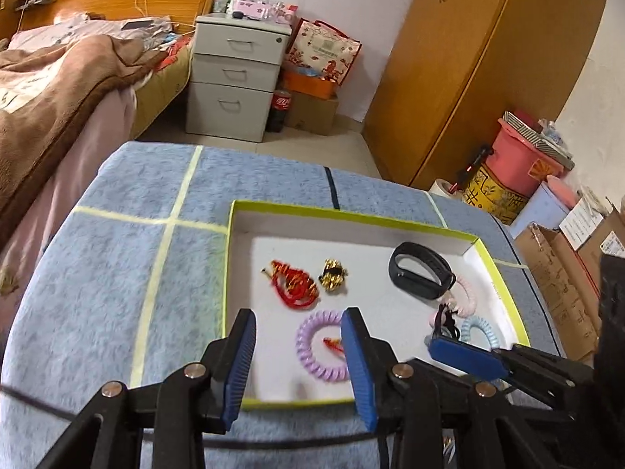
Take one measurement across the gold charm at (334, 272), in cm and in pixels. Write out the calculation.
Real size ≈ 2.5 cm
Edges: (327, 290), (339, 261)
Apparent size = sqrt((339 - 327)^2 + (290 - 261)^2) = 31 px
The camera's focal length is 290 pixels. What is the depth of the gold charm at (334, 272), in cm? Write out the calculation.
Distance = focal length * real size / apparent size = 290 * 2.5 / 31 = 23.4 cm
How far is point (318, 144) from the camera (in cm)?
147.9
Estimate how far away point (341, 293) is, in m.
0.224
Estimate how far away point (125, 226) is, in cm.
20.9
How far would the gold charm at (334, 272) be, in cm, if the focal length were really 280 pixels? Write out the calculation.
Distance = focal length * real size / apparent size = 280 * 2.5 / 31 = 22.6 cm
